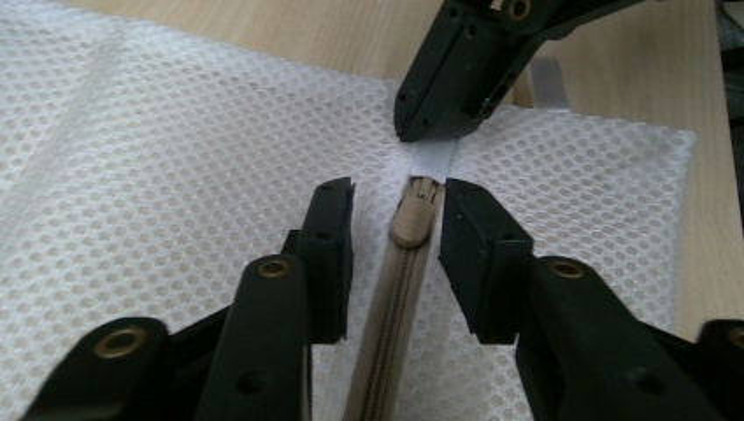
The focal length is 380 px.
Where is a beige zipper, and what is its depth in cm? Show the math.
Position in the image: (372, 392)
Endpoints: (376, 296), (415, 305)
Size in pixels = sqrt((415 - 376)^2 + (305 - 296)^2) = 40 px
Actual size: about 1.1 cm
Depth = focal length * actual size / size in pixels = 380 * 1.1 / 40 = 10.5 cm
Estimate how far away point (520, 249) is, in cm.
6.5
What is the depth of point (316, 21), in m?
0.15
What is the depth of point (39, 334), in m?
0.10
